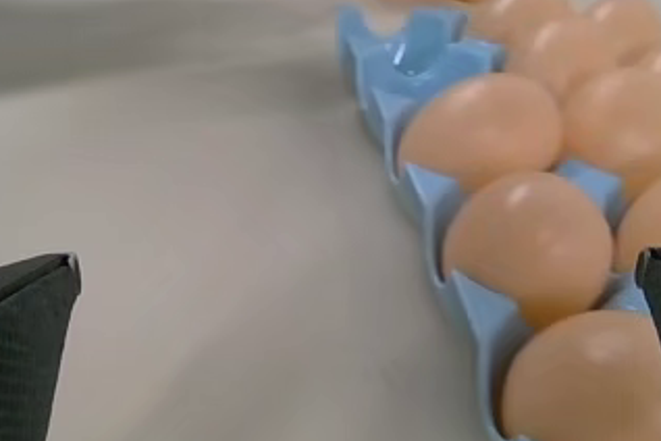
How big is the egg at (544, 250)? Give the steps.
Physical size ≈ 3.9 cm
Edges: (465, 202), (604, 287)
Apparent size = √((604 − 465)² + (287 − 202)²) = 163 px
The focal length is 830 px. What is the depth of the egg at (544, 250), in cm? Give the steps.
Depth = focal length × physical size ÷ apparent size = 830 × 3.9 ÷ 163 = 19.9 cm
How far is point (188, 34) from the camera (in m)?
0.366
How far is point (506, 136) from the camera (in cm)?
23.1
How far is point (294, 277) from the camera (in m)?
0.239
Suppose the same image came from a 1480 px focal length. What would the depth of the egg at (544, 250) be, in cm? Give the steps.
Depth = focal length × physical size ÷ apparent size = 1480 × 3.9 ÷ 163 = 35.4 cm
